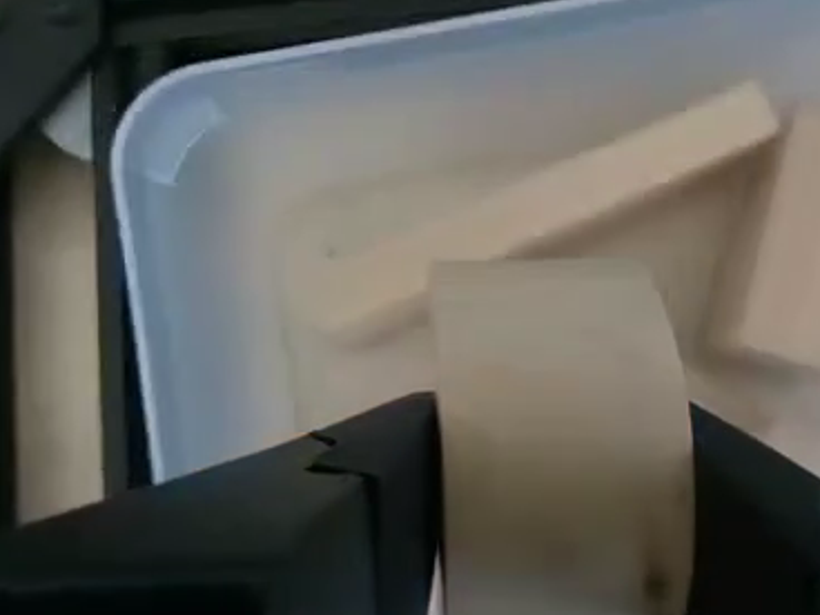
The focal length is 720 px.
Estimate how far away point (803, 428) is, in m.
0.199
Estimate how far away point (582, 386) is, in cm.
8.6
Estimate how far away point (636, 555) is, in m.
0.083
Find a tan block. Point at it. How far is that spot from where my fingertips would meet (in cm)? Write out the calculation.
Where the fingertips would meet: at (546, 432), depth ≈ 11.0 cm
Tan block: at (555, 453), depth ≈ 8.3 cm
Forward = object depth - fingertip depth = 8.3 - 11.0 = -2.7 cm
Right of the fingertips ≈ -0.1 cm
Down from the fingertips ≈ -0.2 cm
Total distance = √(forward² + right² + down²) = √((-2.7)² + (-0.1)² + (-0.2)²) = 2.7 cm
